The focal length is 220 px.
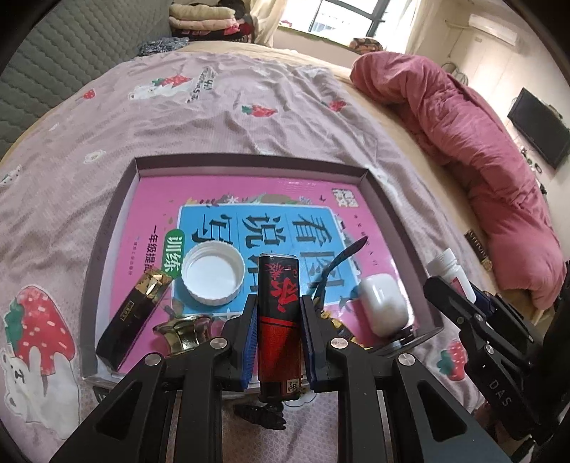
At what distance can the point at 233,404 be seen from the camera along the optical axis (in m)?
0.127

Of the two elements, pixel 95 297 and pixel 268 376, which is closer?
pixel 268 376

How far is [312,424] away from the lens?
0.129 m

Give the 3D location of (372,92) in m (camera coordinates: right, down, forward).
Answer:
(0.384, -0.639, 0.705)

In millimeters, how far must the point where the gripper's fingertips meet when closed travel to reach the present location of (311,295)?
60

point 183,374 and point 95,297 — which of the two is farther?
point 95,297

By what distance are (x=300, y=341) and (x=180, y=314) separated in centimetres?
9.8

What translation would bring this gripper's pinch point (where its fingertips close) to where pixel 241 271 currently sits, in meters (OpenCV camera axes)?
(-0.030, -0.014, 0.035)

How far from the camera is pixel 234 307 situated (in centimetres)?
16.3

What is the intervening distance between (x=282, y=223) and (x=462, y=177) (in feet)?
2.146

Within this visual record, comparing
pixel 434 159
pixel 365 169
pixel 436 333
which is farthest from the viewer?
pixel 434 159

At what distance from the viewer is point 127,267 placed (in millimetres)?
156

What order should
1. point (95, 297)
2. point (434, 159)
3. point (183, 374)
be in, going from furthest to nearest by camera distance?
point (434, 159) > point (95, 297) > point (183, 374)

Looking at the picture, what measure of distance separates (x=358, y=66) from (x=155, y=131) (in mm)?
932

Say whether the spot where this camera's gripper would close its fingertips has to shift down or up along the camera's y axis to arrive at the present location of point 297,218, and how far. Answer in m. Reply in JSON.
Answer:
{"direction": "up", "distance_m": 0.061}

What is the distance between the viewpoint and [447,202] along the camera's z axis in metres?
0.409

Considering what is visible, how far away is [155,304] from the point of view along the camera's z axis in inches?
5.37

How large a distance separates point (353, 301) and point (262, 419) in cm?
12.8

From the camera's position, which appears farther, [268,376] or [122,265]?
[122,265]

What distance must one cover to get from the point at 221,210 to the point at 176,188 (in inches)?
2.39

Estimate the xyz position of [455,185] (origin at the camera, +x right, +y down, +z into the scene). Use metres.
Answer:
(0.539, -0.183, 0.505)

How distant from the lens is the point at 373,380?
2.25 inches

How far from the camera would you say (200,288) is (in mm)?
152

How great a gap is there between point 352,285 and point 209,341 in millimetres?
155

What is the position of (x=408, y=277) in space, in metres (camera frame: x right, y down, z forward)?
(0.138, 0.037, 0.208)

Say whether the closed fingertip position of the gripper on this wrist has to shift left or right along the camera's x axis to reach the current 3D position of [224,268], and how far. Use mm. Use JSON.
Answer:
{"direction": "left", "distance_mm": 45}

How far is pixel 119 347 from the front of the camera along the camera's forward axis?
0.106 metres
